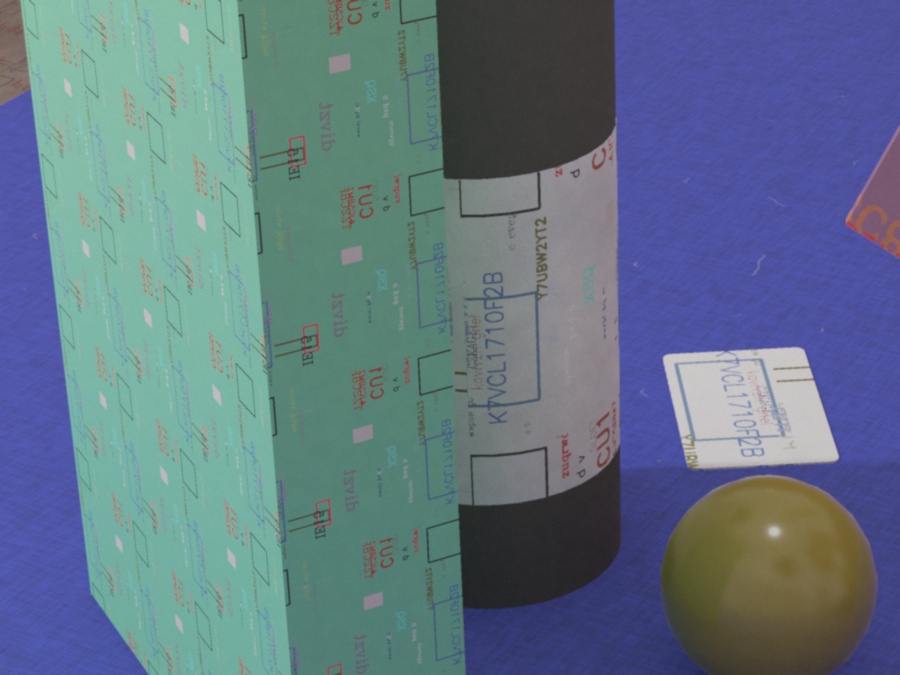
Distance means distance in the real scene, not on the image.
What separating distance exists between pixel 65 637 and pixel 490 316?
0.587 ft

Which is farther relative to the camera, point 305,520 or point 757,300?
point 757,300

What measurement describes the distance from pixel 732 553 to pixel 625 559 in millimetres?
109

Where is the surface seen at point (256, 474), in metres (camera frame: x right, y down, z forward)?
(-0.051, 0.036, 0.730)

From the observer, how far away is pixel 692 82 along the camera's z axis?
1.295 meters

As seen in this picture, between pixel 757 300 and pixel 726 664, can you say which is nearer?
pixel 726 664

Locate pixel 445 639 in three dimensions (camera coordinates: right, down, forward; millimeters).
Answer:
(-1, 83, 764)

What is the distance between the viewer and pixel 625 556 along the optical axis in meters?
0.934

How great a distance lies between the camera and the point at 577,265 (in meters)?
0.863

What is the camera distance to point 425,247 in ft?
2.323

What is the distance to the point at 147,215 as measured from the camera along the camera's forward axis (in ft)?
2.503

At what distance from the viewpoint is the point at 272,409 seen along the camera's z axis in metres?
0.707

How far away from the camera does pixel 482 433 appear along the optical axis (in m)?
0.878

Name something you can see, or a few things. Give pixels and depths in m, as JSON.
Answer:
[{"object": "card", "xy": [748, 409], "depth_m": 1.018}]

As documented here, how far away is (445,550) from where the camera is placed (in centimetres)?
75.1

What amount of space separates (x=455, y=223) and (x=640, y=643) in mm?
152

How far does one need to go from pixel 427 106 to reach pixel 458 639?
0.527 feet

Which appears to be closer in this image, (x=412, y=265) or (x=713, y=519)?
(x=412, y=265)
